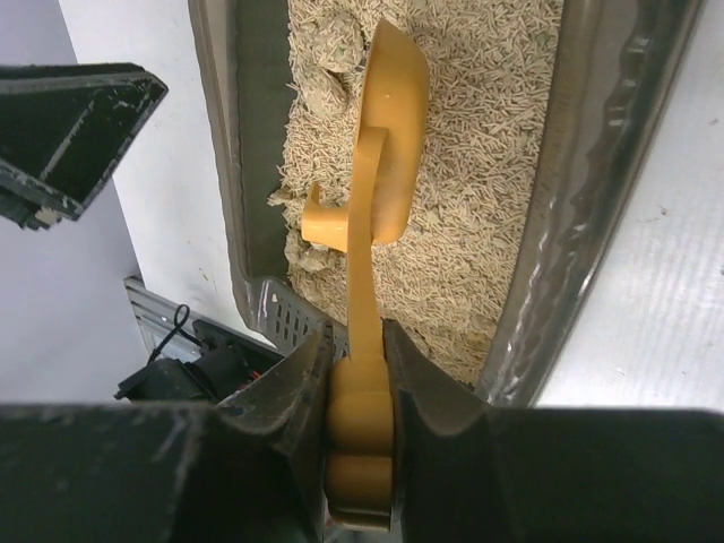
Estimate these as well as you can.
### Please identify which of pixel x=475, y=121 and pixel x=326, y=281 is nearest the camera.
pixel x=475, y=121

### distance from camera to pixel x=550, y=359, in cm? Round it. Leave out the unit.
23

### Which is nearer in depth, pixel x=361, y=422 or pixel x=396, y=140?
pixel x=361, y=422

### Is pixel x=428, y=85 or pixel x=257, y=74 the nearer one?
pixel x=428, y=85

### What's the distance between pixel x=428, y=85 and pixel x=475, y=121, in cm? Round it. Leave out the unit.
8

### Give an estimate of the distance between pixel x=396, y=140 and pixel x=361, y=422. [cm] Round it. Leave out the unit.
13

